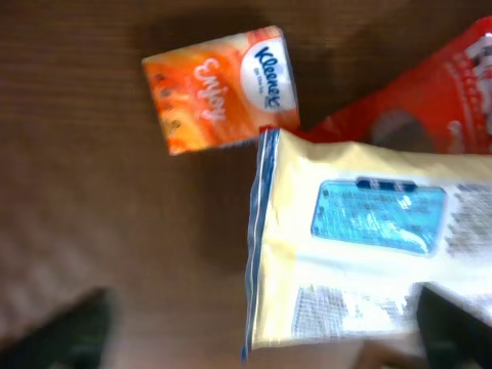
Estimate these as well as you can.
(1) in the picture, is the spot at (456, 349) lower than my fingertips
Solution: yes
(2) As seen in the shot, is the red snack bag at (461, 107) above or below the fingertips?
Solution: above
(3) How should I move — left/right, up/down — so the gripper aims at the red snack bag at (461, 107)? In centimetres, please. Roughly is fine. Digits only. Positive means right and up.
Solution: [10, 3]
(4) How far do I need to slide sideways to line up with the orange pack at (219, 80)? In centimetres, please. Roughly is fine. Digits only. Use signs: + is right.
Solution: -2
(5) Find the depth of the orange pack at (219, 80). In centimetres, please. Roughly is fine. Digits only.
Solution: 17
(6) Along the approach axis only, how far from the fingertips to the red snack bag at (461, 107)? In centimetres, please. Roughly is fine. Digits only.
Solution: 10
